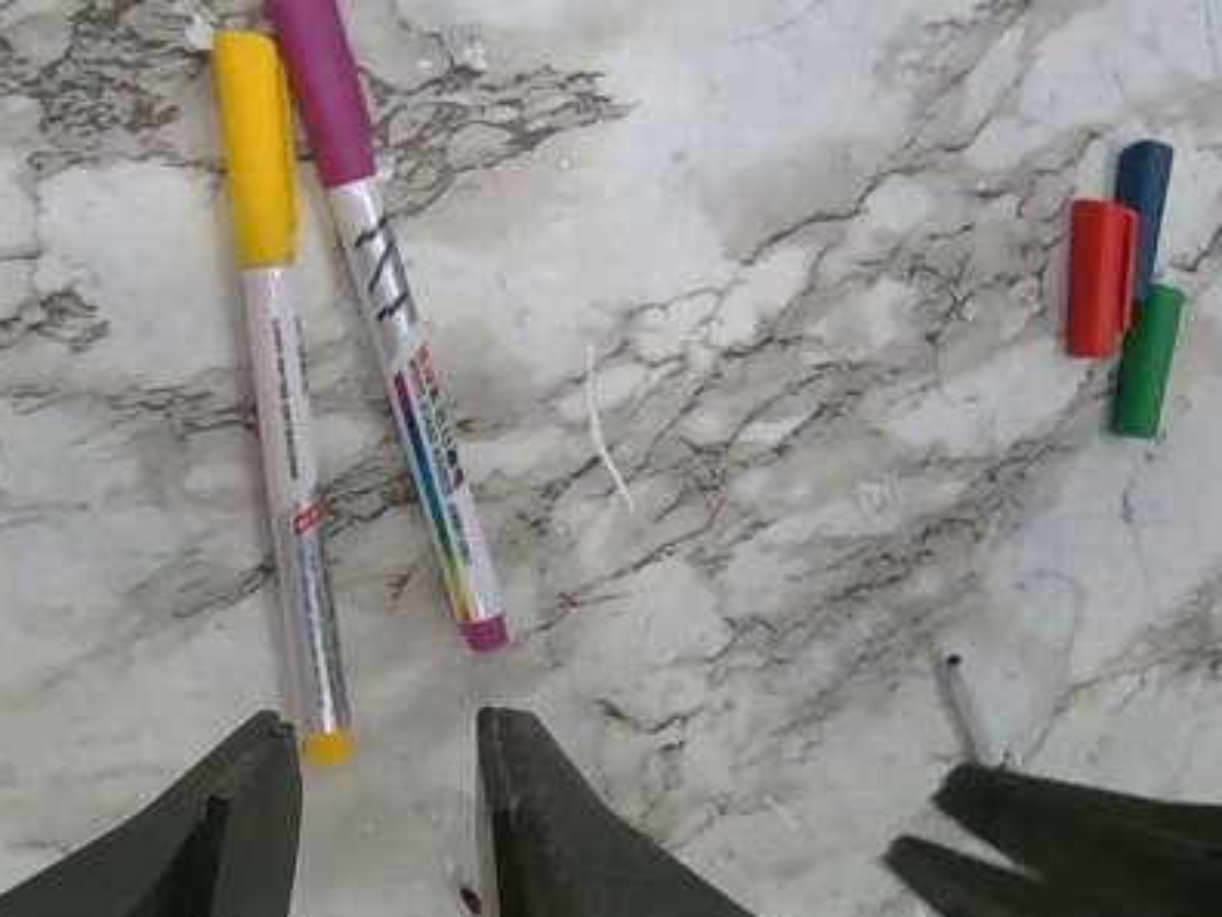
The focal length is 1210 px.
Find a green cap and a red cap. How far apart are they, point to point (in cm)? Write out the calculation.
Green cap: at (1155, 319), depth ≈ 32.9 cm
Red cap: at (1100, 226), depth ≈ 31.6 cm
Difference across the image ≈ 3.1 cm
Depth difference = 32.9 - 31.6 = 1.3 cm
Distance = √(difference across the image² + depth difference²) = √(3.1² + 1.3²) = 3.4 cm
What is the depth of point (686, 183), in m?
0.271
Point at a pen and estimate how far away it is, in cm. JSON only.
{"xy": [303, 10], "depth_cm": 22.1}
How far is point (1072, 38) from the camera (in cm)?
31.3
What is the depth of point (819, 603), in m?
0.307
